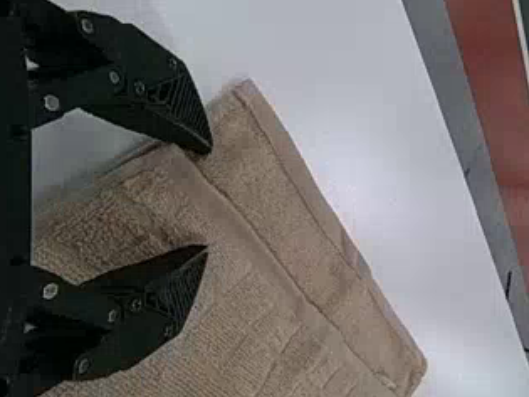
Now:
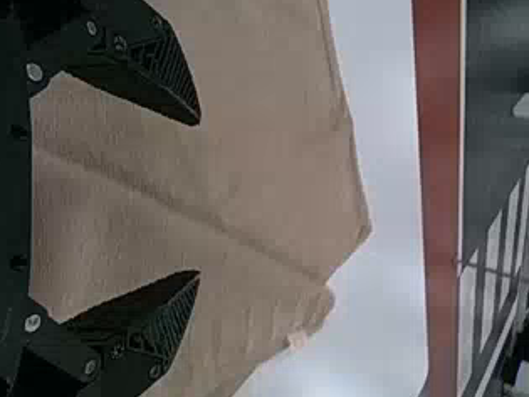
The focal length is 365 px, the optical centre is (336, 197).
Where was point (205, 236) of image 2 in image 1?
out of view
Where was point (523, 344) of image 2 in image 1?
out of view
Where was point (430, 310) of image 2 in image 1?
[527, 250]
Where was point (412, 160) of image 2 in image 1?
[459, 200]
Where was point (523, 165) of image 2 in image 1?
out of view
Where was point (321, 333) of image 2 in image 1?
out of view
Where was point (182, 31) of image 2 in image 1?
out of view
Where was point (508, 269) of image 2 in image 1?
out of view
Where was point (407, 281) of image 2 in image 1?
[488, 336]
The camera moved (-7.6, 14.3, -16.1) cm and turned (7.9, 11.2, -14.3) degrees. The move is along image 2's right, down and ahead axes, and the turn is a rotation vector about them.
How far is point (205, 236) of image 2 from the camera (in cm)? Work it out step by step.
Same point in image 1: out of view, so can't triangulate
Depth by eye ≈ 29.4 cm
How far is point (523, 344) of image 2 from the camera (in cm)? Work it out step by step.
Same point in image 1: out of view, so can't triangulate
Depth by eye ≈ 768.7 cm
